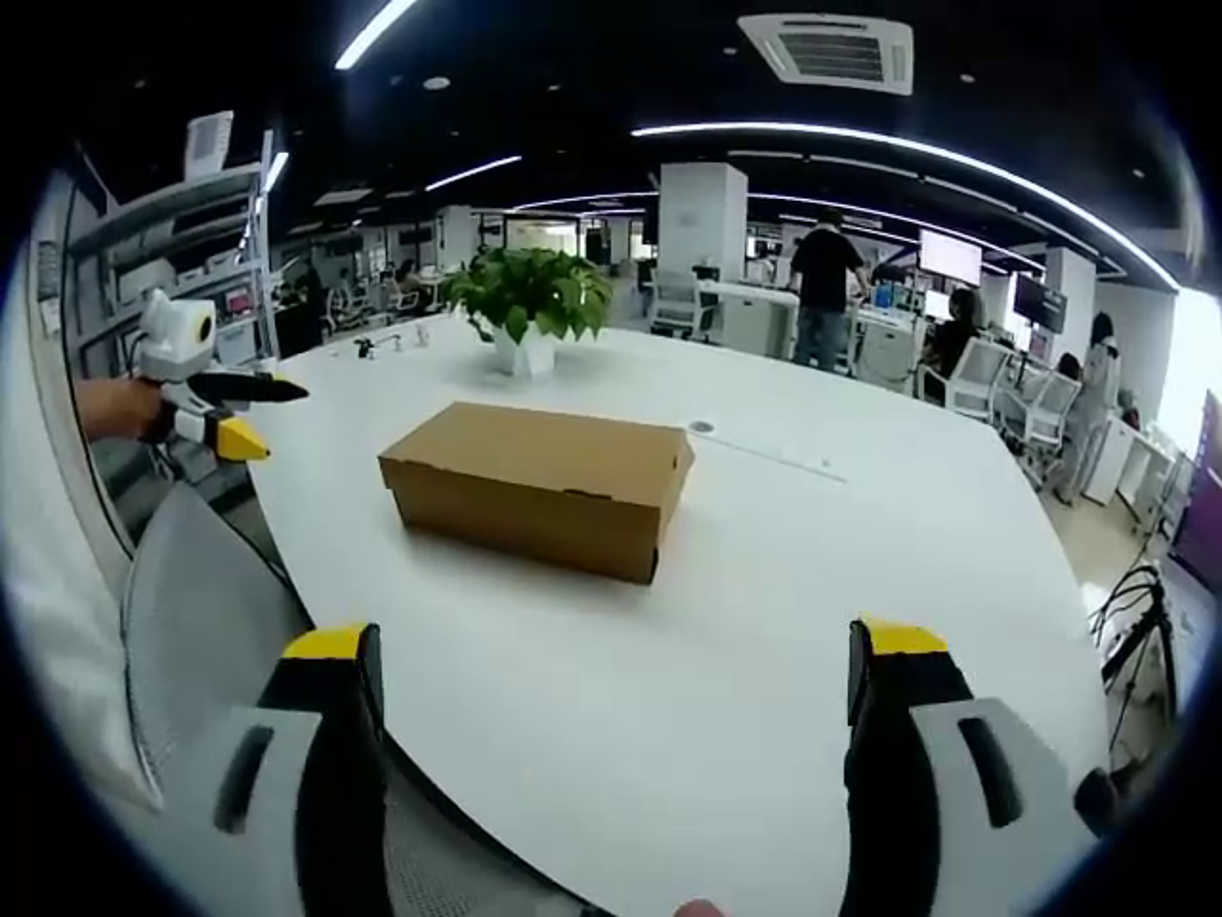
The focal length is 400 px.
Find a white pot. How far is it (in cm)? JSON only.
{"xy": [531, 358], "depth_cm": 88.4}
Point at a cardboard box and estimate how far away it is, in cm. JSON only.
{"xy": [562, 488], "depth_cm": 33.3}
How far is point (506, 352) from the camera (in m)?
0.888
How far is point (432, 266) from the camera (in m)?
5.421
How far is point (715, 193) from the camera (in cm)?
473.3
